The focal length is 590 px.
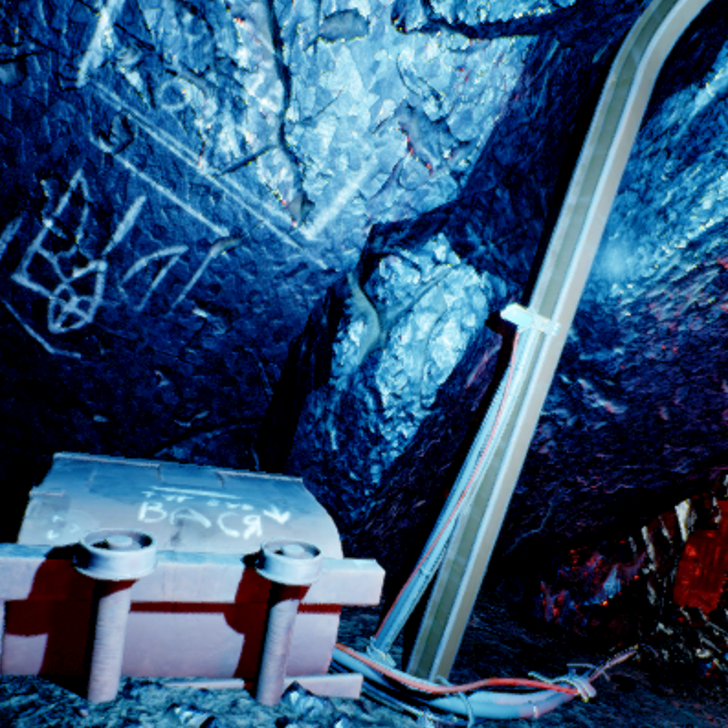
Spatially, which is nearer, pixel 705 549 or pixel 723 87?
pixel 723 87

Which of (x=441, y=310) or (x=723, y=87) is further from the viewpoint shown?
(x=441, y=310)

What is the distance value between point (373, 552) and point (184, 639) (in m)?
1.66

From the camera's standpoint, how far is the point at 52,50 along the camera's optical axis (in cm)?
287

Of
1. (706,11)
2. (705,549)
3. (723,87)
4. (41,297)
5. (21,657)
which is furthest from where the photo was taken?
(705,549)

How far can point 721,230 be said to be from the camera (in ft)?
8.97

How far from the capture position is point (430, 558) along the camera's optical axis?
9.76ft

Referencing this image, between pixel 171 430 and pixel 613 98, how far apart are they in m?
3.15

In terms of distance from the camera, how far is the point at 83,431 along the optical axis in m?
3.83

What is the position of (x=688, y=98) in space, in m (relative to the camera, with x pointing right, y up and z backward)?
(1.51, 1.20, -2.83)

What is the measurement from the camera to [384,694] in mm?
2524

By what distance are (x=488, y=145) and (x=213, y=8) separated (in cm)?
142

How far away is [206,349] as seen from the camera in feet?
12.0

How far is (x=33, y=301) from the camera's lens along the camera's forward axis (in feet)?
11.1

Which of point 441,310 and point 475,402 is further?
point 475,402

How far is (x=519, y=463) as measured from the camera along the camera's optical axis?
2.82m

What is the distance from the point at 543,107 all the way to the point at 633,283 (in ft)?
3.50

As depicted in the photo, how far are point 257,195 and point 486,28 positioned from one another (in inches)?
52.8

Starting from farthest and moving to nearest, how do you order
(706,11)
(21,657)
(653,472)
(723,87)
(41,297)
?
(653,472) → (41,297) → (706,11) → (723,87) → (21,657)

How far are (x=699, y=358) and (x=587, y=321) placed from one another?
68cm

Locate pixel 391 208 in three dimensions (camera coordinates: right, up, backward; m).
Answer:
(0.16, 0.82, -3.39)

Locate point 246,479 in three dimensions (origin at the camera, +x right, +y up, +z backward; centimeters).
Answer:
(-67, -69, -339)

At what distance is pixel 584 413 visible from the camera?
361 cm
